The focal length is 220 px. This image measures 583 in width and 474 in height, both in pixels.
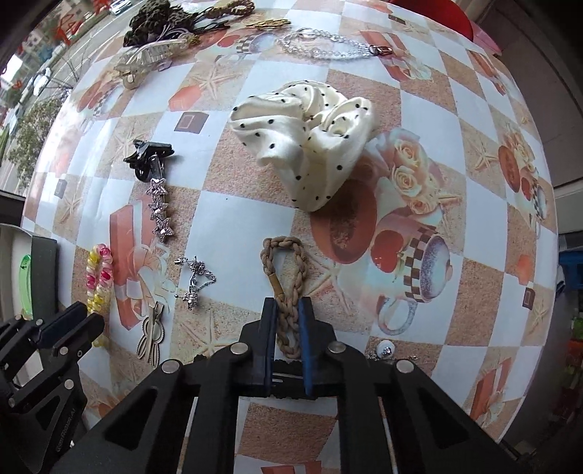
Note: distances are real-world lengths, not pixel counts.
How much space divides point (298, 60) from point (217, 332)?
227mm

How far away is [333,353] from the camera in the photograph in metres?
0.075

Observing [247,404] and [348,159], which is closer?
[348,159]

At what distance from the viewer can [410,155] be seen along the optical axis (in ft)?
0.444

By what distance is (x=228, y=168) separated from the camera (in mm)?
140

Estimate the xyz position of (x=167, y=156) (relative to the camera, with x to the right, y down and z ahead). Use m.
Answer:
(-0.090, -0.070, 0.143)

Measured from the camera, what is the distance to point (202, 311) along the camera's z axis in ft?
0.440

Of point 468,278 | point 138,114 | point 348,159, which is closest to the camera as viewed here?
point 348,159

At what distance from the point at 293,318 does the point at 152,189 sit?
0.127 m

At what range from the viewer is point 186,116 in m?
0.145

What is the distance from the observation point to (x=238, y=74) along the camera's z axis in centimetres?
14.6

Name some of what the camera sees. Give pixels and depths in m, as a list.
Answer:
- scrunchie [310,135]: 0.095 m

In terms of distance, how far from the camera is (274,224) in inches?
5.35

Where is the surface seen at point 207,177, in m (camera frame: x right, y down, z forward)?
(-0.053, -0.049, 0.140)

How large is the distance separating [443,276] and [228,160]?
0.169m

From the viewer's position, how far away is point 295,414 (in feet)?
0.415

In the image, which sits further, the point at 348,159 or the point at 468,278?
the point at 468,278

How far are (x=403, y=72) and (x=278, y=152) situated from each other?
7.10 inches
